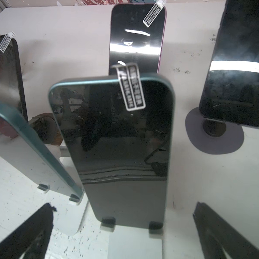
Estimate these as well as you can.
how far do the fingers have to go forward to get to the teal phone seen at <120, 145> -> 1.8 centimeters or so.
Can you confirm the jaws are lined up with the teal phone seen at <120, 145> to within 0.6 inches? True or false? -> false
